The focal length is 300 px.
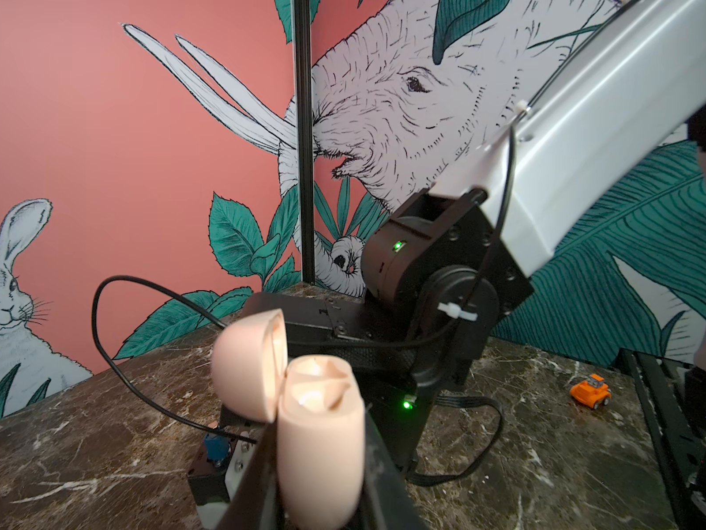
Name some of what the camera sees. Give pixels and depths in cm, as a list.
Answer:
- pink case [321, 440]: 6.2 cm

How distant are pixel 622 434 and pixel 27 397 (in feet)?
2.779

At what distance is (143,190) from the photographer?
52.2cm

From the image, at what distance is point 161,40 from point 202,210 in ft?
1.014

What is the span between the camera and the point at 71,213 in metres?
0.435

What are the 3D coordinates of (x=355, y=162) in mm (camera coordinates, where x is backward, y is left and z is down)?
(-796, -3, -257)

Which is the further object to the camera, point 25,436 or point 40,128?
point 40,128

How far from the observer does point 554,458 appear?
15.04 inches

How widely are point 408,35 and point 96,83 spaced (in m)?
0.615

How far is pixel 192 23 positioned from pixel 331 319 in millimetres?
697

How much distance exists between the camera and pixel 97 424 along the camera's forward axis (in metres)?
0.371

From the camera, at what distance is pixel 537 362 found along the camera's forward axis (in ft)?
1.816

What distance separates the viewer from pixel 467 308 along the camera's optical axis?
14.0 cm

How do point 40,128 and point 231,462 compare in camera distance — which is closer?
point 231,462

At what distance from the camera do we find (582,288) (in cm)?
61.2

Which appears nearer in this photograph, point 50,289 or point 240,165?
point 50,289

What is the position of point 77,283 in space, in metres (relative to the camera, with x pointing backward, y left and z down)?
(-0.454, 0.470, 0.030)

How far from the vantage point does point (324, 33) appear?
75.7cm
